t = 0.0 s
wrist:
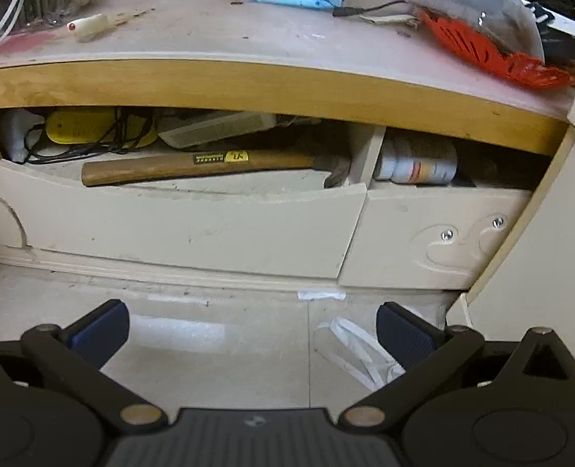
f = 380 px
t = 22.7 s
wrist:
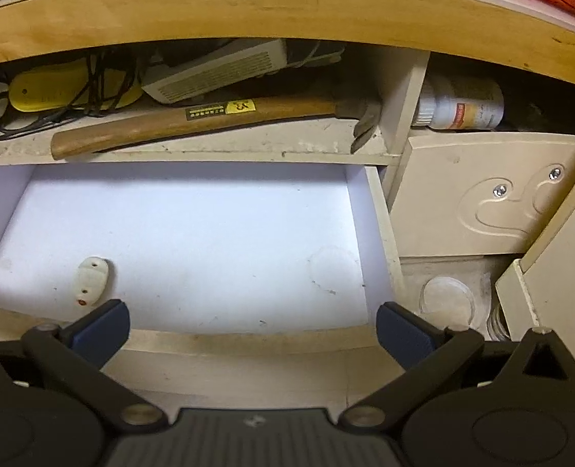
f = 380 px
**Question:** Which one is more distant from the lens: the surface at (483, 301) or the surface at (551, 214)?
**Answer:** the surface at (483, 301)

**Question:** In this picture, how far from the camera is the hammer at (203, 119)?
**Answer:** Looks like 0.337 m.

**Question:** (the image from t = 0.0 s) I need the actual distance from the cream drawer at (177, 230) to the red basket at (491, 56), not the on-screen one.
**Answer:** Straight line: 0.416 m.

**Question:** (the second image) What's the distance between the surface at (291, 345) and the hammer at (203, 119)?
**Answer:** Around 0.220 m, point to point.

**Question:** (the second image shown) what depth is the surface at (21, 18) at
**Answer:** Somewhere near 0.200 m.

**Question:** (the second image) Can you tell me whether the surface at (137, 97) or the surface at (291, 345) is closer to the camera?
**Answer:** The surface at (291, 345), I think.

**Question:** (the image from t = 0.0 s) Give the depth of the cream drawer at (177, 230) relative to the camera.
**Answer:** About 0.458 m.

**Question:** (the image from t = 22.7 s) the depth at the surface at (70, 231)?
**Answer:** Close to 0.378 m.

